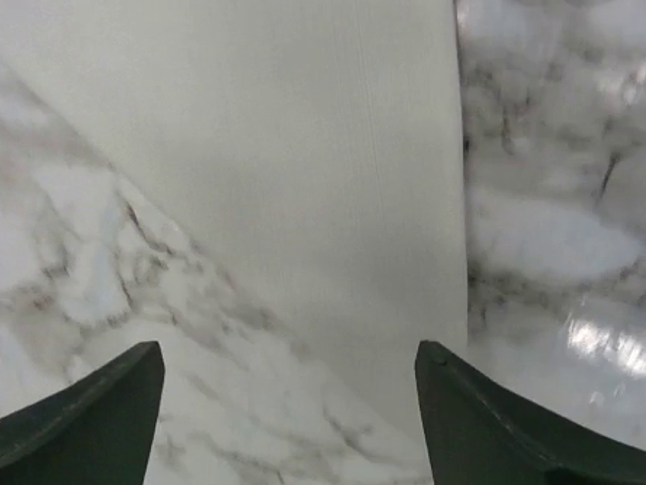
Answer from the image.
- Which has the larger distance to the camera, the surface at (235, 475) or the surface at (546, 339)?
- The surface at (235, 475)
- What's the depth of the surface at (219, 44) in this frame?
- 192 mm
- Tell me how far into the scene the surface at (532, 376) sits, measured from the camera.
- 187 mm
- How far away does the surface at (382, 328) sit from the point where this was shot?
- 200 mm
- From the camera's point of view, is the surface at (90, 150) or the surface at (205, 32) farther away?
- The surface at (90, 150)
